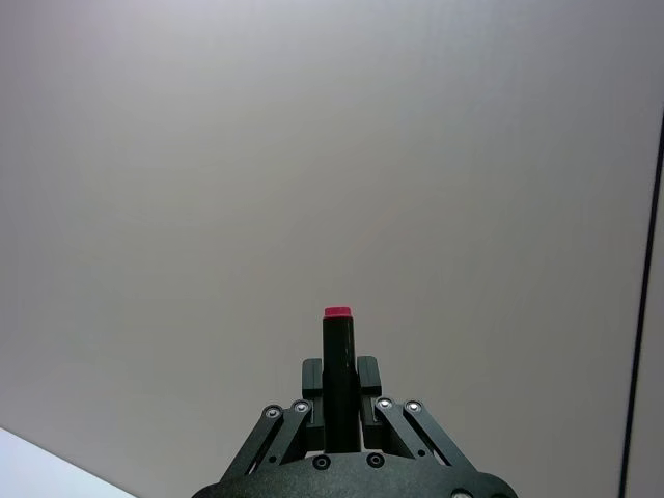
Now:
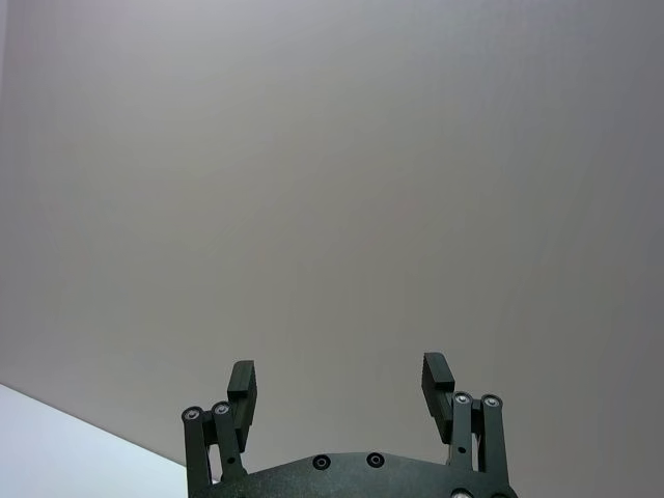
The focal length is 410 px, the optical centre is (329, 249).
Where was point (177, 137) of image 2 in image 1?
[155, 169]
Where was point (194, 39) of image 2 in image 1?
[180, 79]
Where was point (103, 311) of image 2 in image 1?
[64, 332]
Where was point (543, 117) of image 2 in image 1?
[490, 194]
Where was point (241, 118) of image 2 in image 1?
[218, 160]
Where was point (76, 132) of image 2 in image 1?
[53, 151]
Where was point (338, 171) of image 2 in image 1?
[306, 221]
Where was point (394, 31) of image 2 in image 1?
[367, 99]
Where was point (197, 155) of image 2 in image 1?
[173, 189]
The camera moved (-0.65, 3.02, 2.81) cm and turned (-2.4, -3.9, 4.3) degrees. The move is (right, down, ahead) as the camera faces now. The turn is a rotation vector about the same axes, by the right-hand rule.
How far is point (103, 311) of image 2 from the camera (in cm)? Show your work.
Same point in image 1: (64, 332)
Lens distortion: small
Corrected for the turn = (64, 332) rotated by (2.4, 3.9, -4.3) degrees = (110, 329)
Disparity in y = 329 − 311 = 18 px
Pixels from centre = 329 − 249 = 80 px
Depth = (focal length × move down − pixels from centre × move ahead) / disparity = (410 × 3.02 − 80 × 2.81) / 18 = (1238.2 − 224.8) / 18 = 1013.4 / 18 = 56.3 cm
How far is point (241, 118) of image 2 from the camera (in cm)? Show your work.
Same point in image 1: (218, 160)
Lens distortion: small
Corrected for the turn = (218, 160) rotated by (2.4, 3.9, -4.3) degrees = (240, 151)
Disparity in y = 151 − 118 = 33 px
Pixels from centre = 151 − 249 = -98 px
Depth = (focal length × move down − pixels from centre × move ahead) / disparity = (410 × 3.02 − (-98) × 2.81) / 33 = (1238.2 − (-275.38)) / 33 = 1513.58 / 33 = 45.9 cm
